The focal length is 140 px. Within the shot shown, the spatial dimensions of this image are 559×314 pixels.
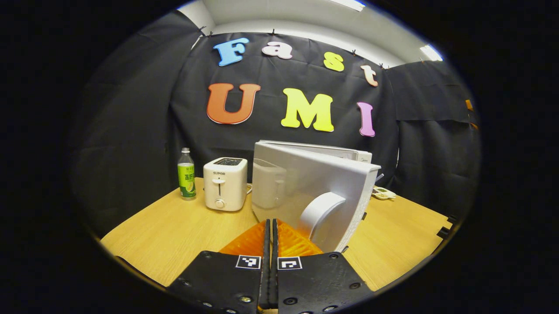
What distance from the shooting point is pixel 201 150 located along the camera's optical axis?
685 mm

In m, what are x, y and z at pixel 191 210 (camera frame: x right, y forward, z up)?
(-0.256, 0.330, -0.176)

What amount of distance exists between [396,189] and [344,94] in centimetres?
104.3

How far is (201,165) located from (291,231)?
0.73m

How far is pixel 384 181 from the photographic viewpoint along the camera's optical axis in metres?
0.95

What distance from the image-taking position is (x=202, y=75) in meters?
0.64

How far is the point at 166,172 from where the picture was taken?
602 mm

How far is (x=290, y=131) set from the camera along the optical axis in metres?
0.79

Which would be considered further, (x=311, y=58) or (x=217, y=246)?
(x=311, y=58)

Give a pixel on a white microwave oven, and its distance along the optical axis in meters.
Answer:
(305, 192), 0.166 meters

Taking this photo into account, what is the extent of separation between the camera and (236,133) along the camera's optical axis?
0.72 m

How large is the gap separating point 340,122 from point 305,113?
261 mm

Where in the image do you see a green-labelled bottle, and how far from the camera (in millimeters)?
[186, 174], 367 millimeters

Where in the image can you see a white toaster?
[225, 183]

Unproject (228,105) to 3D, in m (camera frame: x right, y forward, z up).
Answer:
(-0.283, 0.699, 0.342)

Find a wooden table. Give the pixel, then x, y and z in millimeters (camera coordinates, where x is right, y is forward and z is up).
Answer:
(174, 231), at (-244, 216, -194)

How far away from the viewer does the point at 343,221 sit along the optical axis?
0.368 feet

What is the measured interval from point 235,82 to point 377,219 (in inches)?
40.70

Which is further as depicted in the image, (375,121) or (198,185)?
(375,121)

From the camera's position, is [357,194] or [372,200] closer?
[357,194]

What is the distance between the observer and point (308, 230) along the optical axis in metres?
0.11
